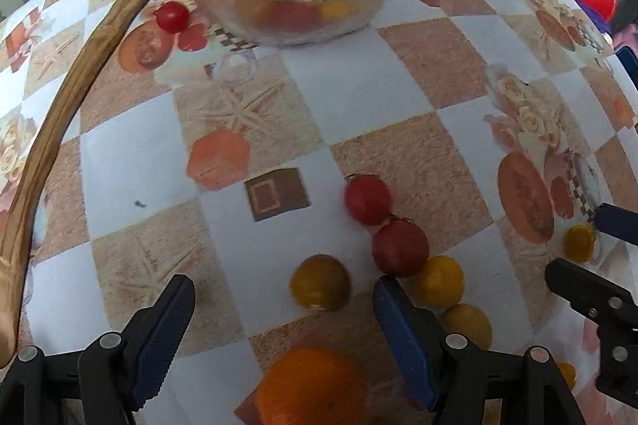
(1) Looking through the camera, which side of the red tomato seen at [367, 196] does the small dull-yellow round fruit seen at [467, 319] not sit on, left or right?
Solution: left
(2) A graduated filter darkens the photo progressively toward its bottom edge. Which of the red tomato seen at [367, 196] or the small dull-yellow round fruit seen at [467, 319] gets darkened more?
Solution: the small dull-yellow round fruit
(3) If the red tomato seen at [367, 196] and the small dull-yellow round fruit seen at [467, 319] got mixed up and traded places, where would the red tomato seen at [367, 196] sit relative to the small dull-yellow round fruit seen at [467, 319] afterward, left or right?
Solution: right
